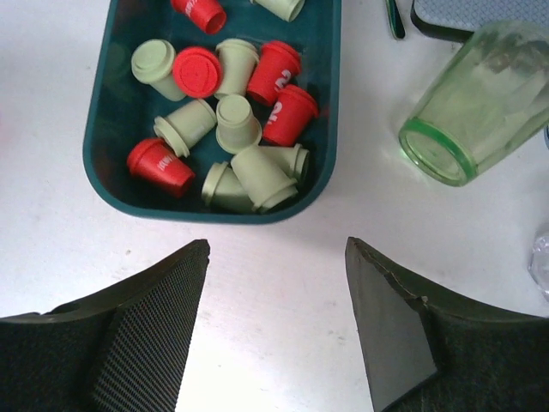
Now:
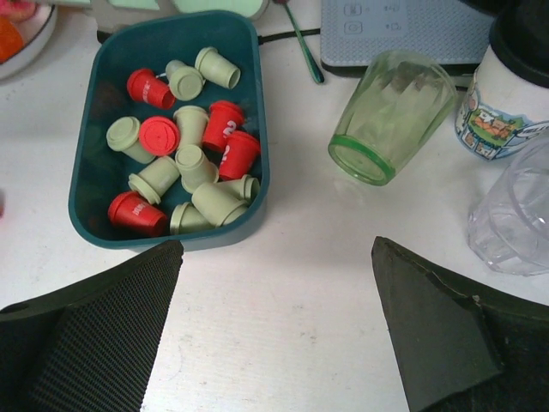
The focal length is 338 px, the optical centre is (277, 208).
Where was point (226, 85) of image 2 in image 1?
[286, 17]
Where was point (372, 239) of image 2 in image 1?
[424, 242]
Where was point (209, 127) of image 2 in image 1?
[258, 72]
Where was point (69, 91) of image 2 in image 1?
out of view
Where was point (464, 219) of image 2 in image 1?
[530, 239]
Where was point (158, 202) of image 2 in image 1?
[186, 154]
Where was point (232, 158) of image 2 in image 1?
[283, 119]
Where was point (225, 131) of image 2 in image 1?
[277, 82]
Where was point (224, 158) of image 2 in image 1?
[273, 117]
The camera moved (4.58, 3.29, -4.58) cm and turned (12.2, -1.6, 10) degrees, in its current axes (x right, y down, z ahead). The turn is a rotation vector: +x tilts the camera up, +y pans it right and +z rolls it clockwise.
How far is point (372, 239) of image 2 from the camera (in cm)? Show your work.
In image 1: (424, 242)
Lens distortion: small
Without the rotation = (424, 242) rotated by (-12.2, 1.6, -10) degrees = (451, 289)
Disparity in x = 451 - 372 = 79 px
Pixels from centre = 451 - 277 = 174 px
Depth = (focal length × move right - pixels from centre × move ahead) / disparity = (338 × 4.58 - 174 × (-4.58)) / 79 = (1548.04 - (-796.92)) / 79 = 2344.96 / 79 = 29.7 cm
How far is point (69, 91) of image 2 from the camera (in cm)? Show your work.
In image 1: out of view, so can't triangulate
Estimated depth ≈ 40.4 cm
